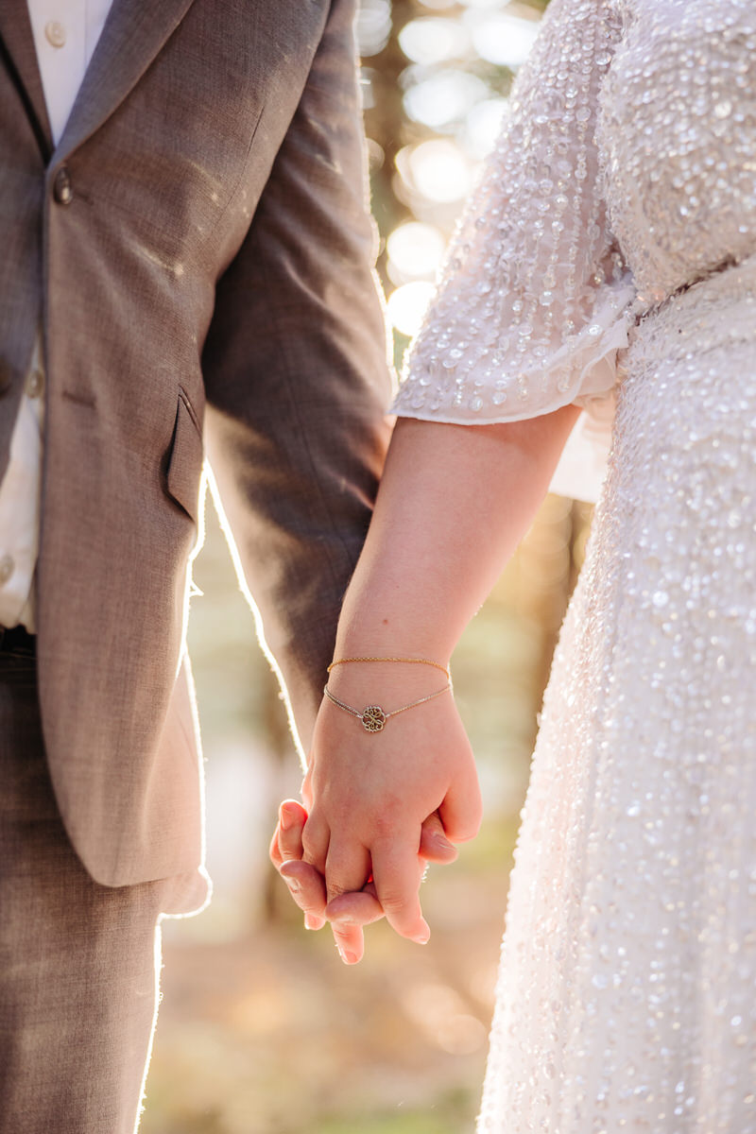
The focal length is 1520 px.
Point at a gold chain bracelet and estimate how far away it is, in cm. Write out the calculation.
Location: (378, 713)
Opposite edges: (335, 704), (450, 690)
Apparent span = sqrt((450 - 335)^2 + (704 - 690)^2) = 116 px
Actual span: about 6.3 cm
Distance = focal length * actual span / apparent span = 1520 * 6.3 / 116 = 82.6 cm
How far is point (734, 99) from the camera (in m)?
0.776
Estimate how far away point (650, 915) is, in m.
0.743
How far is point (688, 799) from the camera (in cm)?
74.7
